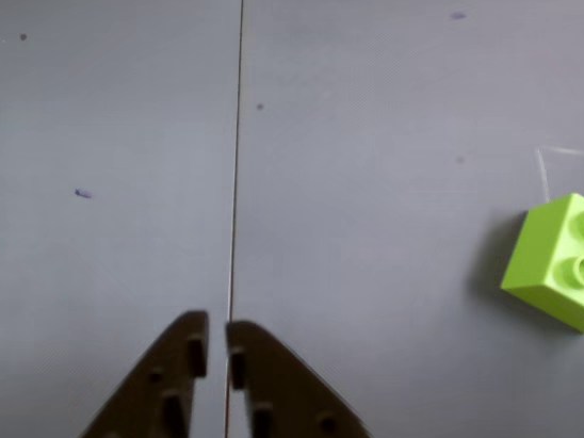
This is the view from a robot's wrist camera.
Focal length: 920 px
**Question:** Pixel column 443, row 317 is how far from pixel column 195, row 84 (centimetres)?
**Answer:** Around 15.5 cm.

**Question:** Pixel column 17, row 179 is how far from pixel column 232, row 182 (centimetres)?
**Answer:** Around 9.4 cm.

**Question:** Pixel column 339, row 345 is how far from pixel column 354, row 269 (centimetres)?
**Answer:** Around 3.6 cm.

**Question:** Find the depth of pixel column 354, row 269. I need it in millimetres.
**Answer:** Around 410 mm.

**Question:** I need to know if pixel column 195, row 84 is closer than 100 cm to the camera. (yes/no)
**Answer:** Yes.

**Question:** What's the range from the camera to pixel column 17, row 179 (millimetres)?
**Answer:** Around 400 mm.

